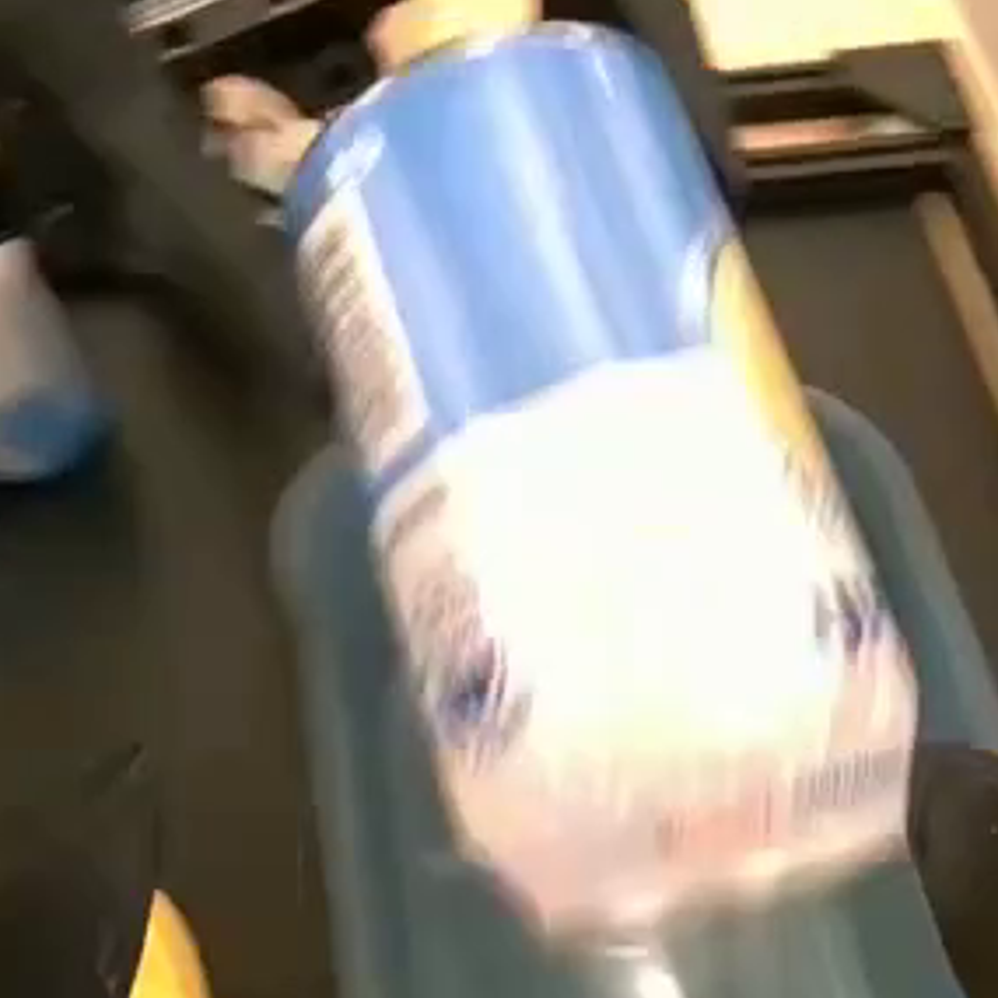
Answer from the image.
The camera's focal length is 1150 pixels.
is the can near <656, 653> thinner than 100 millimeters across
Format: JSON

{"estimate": true}

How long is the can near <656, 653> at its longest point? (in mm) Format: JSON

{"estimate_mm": 116}

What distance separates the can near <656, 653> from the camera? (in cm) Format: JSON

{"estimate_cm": 13.1}

